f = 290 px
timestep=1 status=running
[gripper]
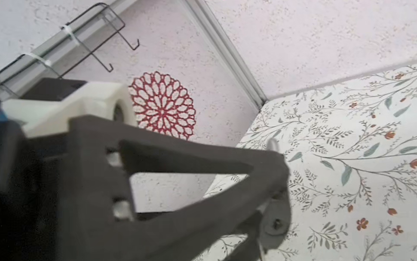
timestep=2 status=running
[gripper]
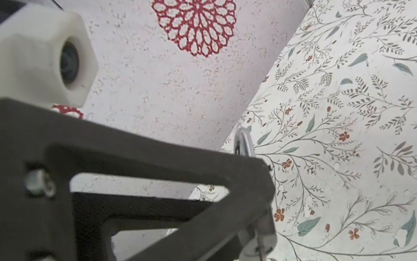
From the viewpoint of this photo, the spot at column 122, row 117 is 58 cm away.
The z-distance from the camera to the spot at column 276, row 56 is 70 cm.
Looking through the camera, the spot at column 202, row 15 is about 62 cm away.
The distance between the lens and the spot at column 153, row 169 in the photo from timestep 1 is 12 cm.
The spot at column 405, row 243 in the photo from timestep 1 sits 26 cm from the camera.
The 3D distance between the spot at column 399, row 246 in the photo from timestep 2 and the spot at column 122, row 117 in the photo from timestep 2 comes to 49 cm.
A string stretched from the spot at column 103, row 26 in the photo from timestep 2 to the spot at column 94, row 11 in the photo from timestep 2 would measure 2 cm.
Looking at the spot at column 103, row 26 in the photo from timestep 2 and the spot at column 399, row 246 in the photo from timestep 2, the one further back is the spot at column 103, row 26 in the photo from timestep 2.
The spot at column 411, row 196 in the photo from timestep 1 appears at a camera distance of 30 cm.
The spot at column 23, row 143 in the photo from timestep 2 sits 8 cm from the camera.
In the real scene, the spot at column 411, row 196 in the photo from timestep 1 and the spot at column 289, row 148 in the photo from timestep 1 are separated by 27 cm, point to point.
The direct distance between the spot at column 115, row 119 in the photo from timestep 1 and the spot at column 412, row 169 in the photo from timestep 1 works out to 35 cm.
